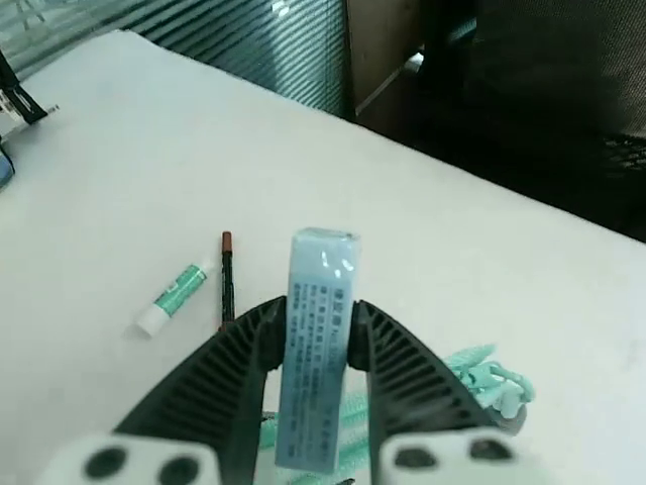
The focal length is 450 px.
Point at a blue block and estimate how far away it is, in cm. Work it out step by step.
Location: (315, 345)
Edges: (284, 347), (347, 353)
Span in the image = √((347 − 284)² + (353 − 347)²) = 63 px
Physical span ≈ 1.9 cm
Distance from the camera = focal length × physical span ÷ span in the image = 450 × 1.9 ÷ 63 = 13.6 cm
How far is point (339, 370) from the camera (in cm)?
13.5
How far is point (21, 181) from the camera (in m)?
0.462
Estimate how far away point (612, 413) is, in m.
0.342
